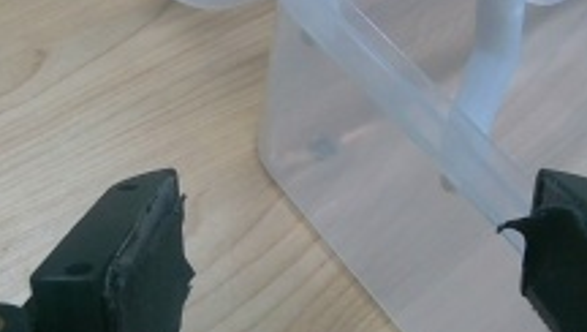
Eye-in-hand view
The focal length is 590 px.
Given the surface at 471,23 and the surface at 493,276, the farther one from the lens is the surface at 471,23.
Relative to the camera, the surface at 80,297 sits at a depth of 72 millimeters.
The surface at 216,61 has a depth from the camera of 277 millimeters.
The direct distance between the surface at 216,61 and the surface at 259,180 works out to 66 millimeters.
